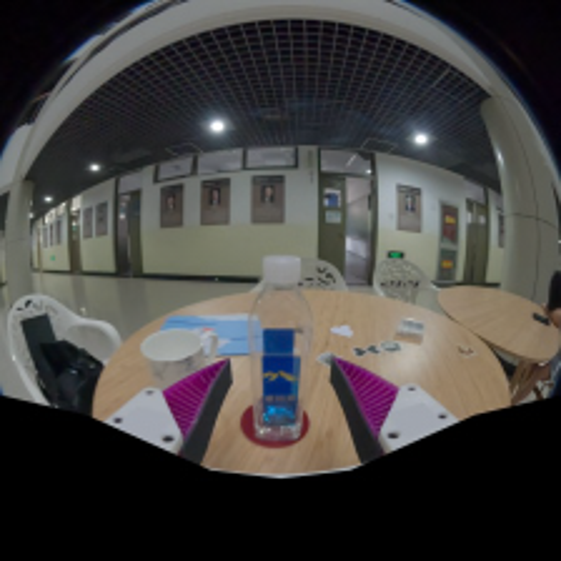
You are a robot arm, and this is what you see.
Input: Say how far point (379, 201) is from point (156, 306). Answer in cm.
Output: The 3D distance between point (379, 201) and point (156, 306) comes to 434.3 cm.
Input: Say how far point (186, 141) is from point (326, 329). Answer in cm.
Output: The 3D distance between point (186, 141) and point (326, 329) comes to 363.6 cm.
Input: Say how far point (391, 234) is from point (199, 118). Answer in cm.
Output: The 3D distance between point (391, 234) and point (199, 118) comes to 390.2 cm.
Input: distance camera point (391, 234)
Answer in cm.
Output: Point (391, 234) has a depth from the camera of 389.7 cm.
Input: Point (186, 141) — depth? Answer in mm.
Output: Relative to the camera, point (186, 141) sits at a depth of 2789 mm.
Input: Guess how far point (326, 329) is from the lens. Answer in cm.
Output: Point (326, 329) appears at a camera distance of 60.1 cm.
